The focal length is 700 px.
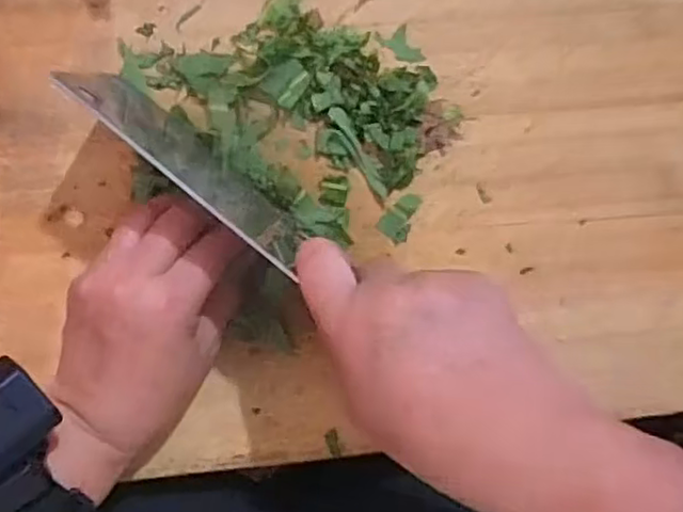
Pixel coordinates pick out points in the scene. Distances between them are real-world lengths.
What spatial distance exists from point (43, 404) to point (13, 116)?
16.2cm

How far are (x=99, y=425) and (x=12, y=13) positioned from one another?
0.219 m

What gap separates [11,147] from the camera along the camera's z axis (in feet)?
1.150

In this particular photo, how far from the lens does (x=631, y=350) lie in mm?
400

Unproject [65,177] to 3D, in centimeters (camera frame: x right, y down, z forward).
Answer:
(-14.5, -4.1, 35.5)

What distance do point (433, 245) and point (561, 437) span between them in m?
0.158

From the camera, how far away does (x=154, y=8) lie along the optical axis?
0.366 meters

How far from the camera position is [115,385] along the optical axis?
30.3 cm

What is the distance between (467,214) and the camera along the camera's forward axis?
393mm

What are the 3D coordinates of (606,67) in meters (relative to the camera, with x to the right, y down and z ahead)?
(0.146, -0.106, 0.400)

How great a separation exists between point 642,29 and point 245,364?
11.29 inches

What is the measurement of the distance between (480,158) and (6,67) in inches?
10.20

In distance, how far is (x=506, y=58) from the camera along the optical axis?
39.6cm

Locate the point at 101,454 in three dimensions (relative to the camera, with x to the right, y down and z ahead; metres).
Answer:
(-0.109, 0.089, 0.312)

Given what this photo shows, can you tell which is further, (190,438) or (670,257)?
(670,257)

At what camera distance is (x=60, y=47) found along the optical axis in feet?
1.165

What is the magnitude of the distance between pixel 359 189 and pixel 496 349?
0.486 feet

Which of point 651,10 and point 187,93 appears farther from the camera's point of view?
point 651,10

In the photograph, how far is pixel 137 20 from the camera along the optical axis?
14.31 inches

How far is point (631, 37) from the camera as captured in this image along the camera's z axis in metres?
0.401

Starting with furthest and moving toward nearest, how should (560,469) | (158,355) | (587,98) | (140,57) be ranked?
(587,98) > (140,57) > (158,355) > (560,469)

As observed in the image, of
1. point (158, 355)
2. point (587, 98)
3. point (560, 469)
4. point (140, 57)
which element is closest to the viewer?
point (560, 469)

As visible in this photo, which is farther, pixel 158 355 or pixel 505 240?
pixel 505 240
